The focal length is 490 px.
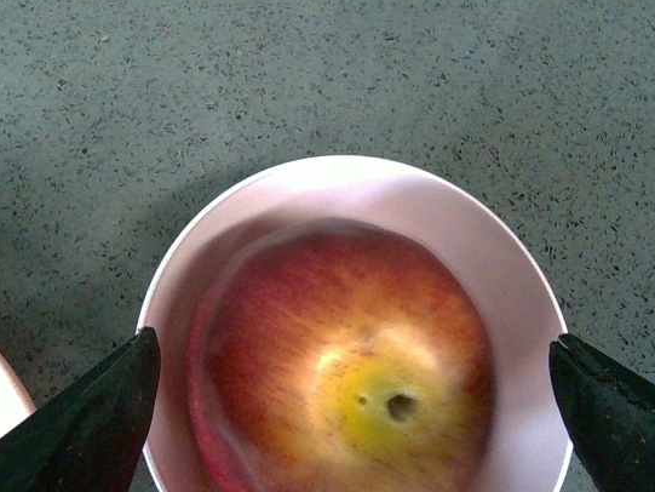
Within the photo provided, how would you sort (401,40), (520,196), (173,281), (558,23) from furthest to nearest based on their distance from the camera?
(558,23) → (401,40) → (520,196) → (173,281)

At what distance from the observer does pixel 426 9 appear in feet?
0.762

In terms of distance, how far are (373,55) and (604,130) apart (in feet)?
0.358

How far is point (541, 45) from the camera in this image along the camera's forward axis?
0.235m

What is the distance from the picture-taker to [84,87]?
18.7 cm

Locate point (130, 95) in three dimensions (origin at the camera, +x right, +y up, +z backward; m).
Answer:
(-0.079, 0.060, -0.189)

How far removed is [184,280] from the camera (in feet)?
0.391

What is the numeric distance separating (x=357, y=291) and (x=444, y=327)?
22 millimetres

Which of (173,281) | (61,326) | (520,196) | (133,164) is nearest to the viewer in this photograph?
(173,281)

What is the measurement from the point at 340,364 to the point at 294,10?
177 millimetres

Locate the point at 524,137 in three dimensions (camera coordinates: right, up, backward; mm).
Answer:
(85, 47, -212)

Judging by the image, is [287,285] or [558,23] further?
[558,23]

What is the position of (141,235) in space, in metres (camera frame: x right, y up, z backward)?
(-0.066, 0.004, -0.167)

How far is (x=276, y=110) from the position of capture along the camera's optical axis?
0.197 meters

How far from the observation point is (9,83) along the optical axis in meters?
0.182

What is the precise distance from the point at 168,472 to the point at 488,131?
179 mm

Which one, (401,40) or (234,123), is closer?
(234,123)

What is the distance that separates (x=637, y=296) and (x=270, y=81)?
17.0 centimetres

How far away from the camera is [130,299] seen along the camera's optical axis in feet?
0.519

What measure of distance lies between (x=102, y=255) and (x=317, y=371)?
99mm

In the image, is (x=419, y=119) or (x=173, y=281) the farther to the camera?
(x=419, y=119)

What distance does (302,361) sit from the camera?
0.344 ft

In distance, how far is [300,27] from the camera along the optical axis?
216 millimetres
